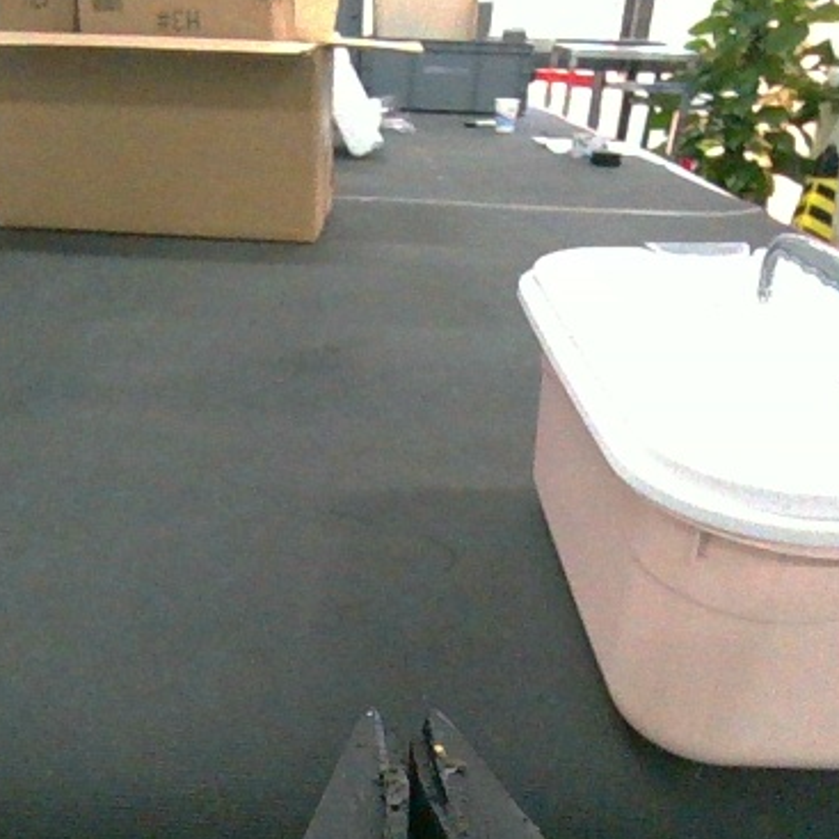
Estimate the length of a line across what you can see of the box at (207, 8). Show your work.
True size ≈ 28.0 cm
Edge pixels: (78, 8), (293, 8)
Apparent size = 293 - 78 = 215 px
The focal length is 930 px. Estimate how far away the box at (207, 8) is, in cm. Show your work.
Distance = focal length · true size / apparent size = 930 · 28.0 / 215 = 121.1 cm
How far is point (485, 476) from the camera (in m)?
0.668
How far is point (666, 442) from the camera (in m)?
0.346
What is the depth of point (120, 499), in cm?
62.8
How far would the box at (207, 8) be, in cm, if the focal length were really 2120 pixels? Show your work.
Distance = focal length · true size / apparent size = 2120 · 28.0 / 215 = 276.1 cm
